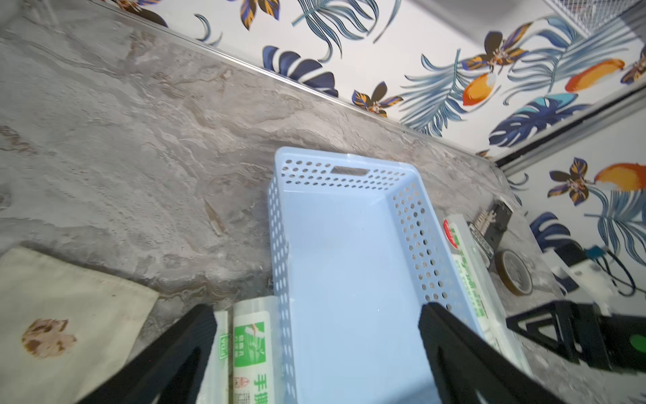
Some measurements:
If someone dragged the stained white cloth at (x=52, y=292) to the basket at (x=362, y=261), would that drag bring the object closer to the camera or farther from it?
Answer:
Farther.
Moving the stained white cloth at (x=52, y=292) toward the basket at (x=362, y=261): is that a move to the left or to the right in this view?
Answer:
Right.
